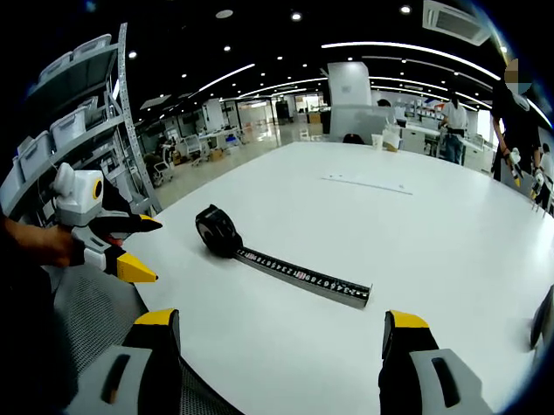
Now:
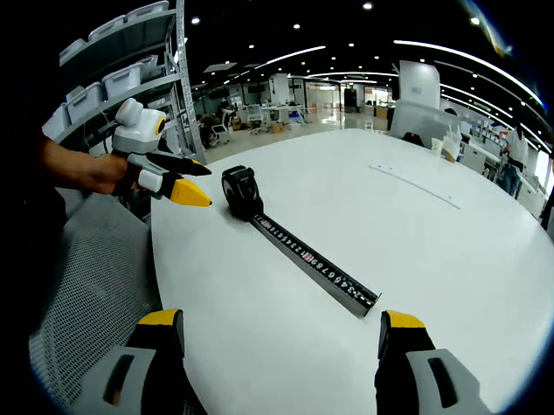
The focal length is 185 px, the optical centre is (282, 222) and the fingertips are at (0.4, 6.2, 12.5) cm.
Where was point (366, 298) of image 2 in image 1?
[362, 292]
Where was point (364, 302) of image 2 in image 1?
[361, 296]
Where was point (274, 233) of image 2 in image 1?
[262, 263]
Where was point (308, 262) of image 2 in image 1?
[303, 279]
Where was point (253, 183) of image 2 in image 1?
[230, 222]
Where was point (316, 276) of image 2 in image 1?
[313, 288]
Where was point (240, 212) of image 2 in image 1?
[223, 251]
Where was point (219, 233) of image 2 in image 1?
[205, 275]
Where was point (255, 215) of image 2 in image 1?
[237, 250]
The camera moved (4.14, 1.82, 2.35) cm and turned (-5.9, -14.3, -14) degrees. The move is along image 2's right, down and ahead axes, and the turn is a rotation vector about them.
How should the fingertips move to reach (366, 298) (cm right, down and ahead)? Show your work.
Same point in image 1: (362, 292)
Lens distortion: too large to triangulate
Estimated depth ~ 17.0 cm
Right of the camera ~ 9.0 cm
Down from the camera ~ 8.2 cm
From the fingertips = (right, down, depth) - fingertips = (9.0, 8.2, 17.0) - (0.4, 6.2, 12.5) = (8.6, 2.0, 4.5) cm
Is that point where the fingertips would close? no
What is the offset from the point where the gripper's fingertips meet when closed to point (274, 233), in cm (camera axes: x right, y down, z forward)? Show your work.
Same point in image 1: (262, 263)
Lens distortion: small
Corrected for the turn = (262, 263) rotated by (5.9, 14.3, 14) degrees = (301, 243)
Disparity in x = 301 - 274 = 27 px
Pixels from centre = 301 - 282 = 19 px
Depth = (focal length * move right - pixels from centre * move ahead) / disparity = (185 * 4.14 - 19 * 2.35) / 27 = (765.9 - 44.65) / 27 = 721.25 / 27 = 26.7 cm
Right of the camera = (x - centre x) * depth / focal length = (274 - 282) * 26.7 / 185 = -1.2 cm
Down from the camera = (y - centre y) * depth / focal length = (233 - 222) * 26.7 / 185 = 1.6 cm
From the fingertips = (right, down, depth) - fingertips = (-1.2, 1.6, 26.7) - (0.4, 6.2, 12.5) = (-1.6, -4.6, 14.2) cm
Is that point where the fingertips would close? no
